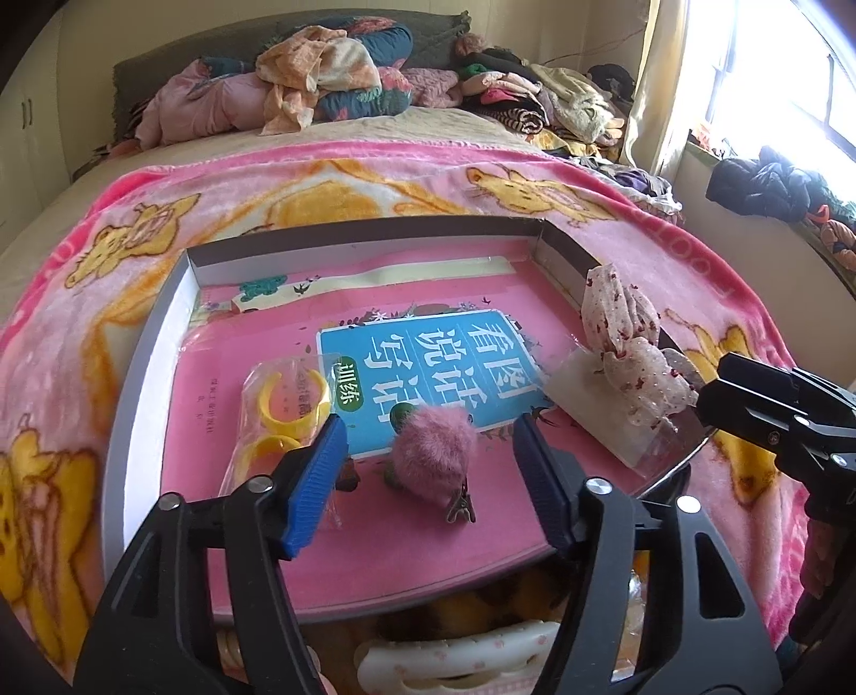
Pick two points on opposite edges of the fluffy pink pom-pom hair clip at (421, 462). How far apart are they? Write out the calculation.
Real size ~ 2.9 cm
Edges: (391, 462), (469, 463)
Size in pixels = sqrt((469 - 391)**2 + (463 - 462)**2) = 78 px
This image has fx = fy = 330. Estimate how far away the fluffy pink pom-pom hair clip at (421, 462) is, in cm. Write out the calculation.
Depth = focal length * real size / size in pixels = 330 * 2.9 / 78 = 12.3 cm
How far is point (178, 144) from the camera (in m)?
0.77
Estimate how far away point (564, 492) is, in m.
0.07
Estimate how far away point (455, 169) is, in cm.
44.9
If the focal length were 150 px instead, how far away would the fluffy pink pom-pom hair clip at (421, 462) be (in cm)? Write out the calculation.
Depth = focal length * real size / size in pixels = 150 * 2.9 / 78 = 5.6 cm
